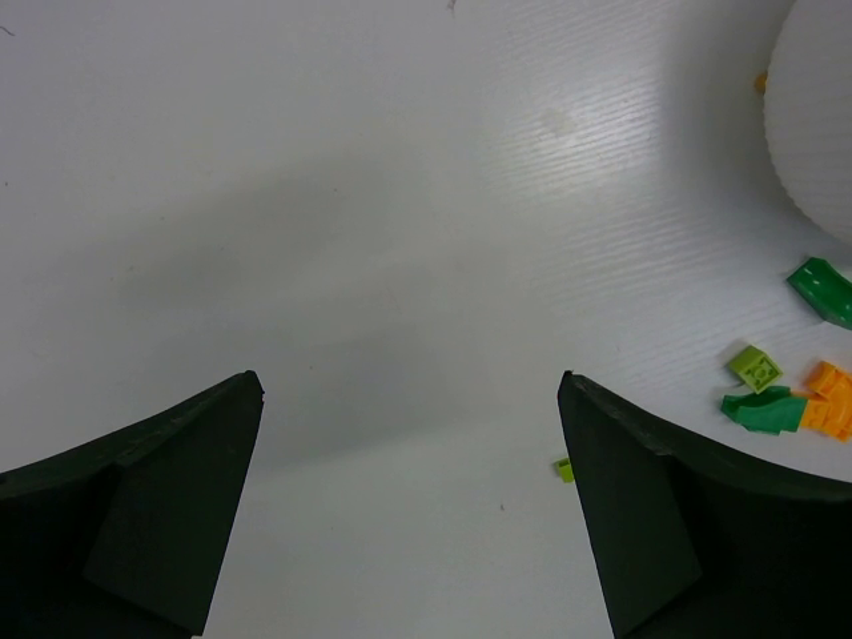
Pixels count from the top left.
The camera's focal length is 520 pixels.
Q1. Where is the tiny lime brick at (752, 365) left-right relative to the gripper fingers, and how far?
A1. 0.168m to the right.

Q2. how far do the fingers have to go forward to get to the tiny lime brick at (752, 365)
A2. 0.066m.

